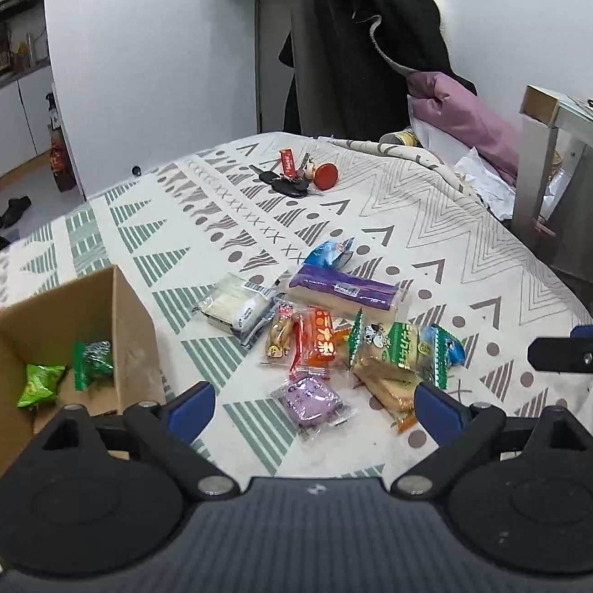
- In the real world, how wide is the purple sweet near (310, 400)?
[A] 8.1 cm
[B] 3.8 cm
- B
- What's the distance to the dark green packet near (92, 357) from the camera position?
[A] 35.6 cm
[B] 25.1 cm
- B
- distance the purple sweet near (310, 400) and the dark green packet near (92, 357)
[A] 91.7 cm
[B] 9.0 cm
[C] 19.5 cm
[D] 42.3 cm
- C
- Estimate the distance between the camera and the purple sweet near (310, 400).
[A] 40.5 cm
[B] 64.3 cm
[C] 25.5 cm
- C
